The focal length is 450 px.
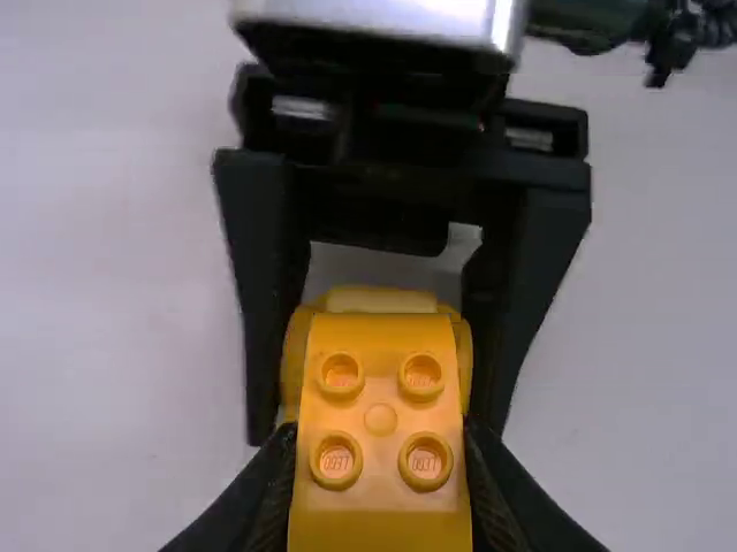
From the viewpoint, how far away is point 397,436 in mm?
85

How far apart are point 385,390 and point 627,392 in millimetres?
115

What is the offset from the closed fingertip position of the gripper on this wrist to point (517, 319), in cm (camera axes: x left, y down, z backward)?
(-3.6, -2.4, -2.4)

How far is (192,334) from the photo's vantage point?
17.2 cm

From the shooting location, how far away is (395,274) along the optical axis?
0.626 ft

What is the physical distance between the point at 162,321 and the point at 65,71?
0.716 feet

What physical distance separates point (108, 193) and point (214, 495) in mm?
157

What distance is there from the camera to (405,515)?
0.077 metres

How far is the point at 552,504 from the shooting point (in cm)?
6.1

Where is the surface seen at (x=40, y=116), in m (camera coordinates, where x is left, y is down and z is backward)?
(0.194, -0.094, -0.255)

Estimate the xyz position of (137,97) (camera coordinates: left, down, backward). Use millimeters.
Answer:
(145, -110, -268)

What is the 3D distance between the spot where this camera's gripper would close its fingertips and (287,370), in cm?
3.3

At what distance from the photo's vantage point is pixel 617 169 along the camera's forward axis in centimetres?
23.5

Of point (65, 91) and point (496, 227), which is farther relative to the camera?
point (65, 91)

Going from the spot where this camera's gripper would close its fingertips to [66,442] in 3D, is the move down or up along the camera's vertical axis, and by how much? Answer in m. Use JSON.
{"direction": "down", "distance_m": 0.019}

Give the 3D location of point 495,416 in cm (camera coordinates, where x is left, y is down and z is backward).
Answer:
(-3.2, 3.8, -12.3)

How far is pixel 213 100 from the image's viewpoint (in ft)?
0.873

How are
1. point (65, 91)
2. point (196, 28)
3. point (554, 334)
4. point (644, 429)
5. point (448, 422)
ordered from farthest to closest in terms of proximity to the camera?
1. point (196, 28)
2. point (65, 91)
3. point (554, 334)
4. point (644, 429)
5. point (448, 422)

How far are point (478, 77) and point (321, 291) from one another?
11.8 centimetres

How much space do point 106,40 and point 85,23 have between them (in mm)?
35

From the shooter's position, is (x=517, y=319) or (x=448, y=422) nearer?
(x=448, y=422)

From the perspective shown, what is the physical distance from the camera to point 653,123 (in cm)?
26.0

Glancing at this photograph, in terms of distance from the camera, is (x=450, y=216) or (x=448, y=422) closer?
(x=448, y=422)

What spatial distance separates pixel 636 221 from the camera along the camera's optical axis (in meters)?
0.212

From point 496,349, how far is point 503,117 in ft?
0.207

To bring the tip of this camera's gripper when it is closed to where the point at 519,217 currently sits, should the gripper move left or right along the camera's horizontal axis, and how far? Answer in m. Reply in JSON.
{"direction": "right", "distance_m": 0.037}

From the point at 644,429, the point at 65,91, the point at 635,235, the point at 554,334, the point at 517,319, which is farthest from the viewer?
the point at 65,91
